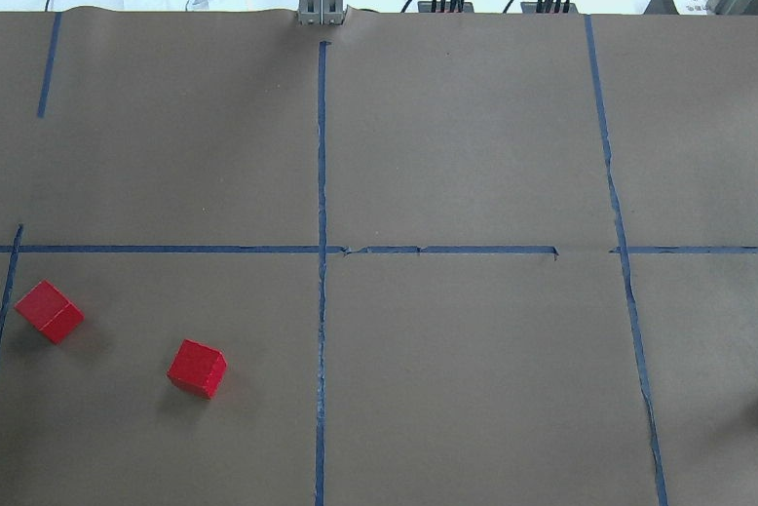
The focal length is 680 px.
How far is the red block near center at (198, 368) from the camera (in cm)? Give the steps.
Real size ~ 6.2 cm
Endpoints: (174, 356), (221, 379)
Size in the image = sqrt((221 - 174)**2 + (379 - 356)**2) = 52 px
Depth = focal length * real size / size in the image = 680 * 6.2 / 52 = 81.1 cm
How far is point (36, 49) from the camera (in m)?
1.007
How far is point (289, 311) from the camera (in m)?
0.866
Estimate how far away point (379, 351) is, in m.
0.850
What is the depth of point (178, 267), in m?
0.890
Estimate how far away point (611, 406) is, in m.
0.824
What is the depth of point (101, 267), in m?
0.886
